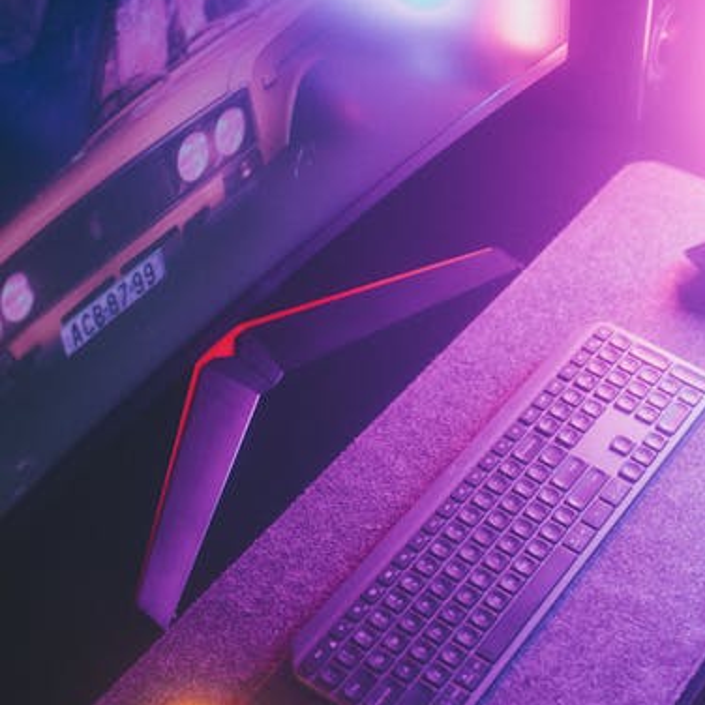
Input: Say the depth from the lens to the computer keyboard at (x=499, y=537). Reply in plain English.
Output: I'd estimate 140 cm.
